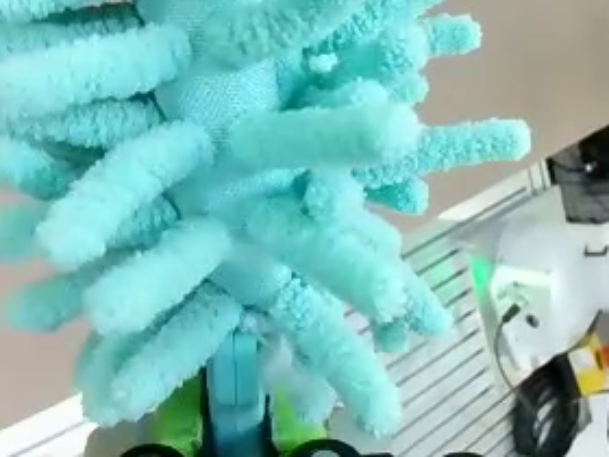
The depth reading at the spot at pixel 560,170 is 226cm.
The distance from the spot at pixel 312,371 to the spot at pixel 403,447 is 92cm.
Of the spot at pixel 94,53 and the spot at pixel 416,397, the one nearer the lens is the spot at pixel 94,53.
